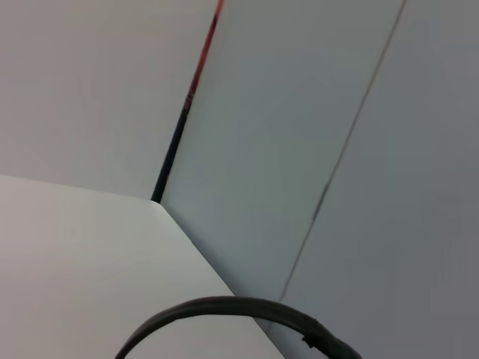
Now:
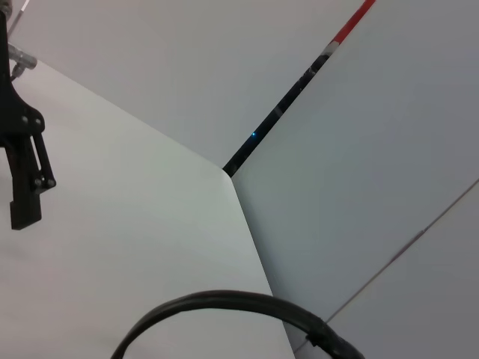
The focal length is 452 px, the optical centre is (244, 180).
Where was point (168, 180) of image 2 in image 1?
[97, 226]
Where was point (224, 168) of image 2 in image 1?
[152, 199]
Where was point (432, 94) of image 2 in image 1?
[297, 69]
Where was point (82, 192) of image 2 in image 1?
[13, 264]
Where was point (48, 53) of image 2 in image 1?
out of view
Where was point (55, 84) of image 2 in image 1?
out of view
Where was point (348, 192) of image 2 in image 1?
[261, 176]
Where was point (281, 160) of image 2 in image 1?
[198, 171]
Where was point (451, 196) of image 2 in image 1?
[338, 147]
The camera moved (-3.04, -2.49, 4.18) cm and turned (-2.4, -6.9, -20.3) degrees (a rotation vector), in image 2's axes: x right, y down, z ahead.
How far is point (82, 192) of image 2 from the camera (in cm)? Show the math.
Match in image 1: (13, 264)
Lens distortion: small
Corrected for the turn = (13, 264) rotated by (2.4, 6.9, 20.3) degrees = (67, 170)
Parallax in y = 170 - 192 = -22 px
Pixels from centre = 170 - 180 = -10 px
Depth = (focal length · move down - pixels from centre · move ahead) / parallax = (452 · (-2.49) - (-10) · 4.18) / (-22) = (-1125.48 - (-41.8)) / (-22) = -1083.68 / (-22) = 49.3 cm
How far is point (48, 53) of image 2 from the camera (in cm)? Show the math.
Match in image 1: out of view, so can't triangulate
Depth ≈ 67.1 cm
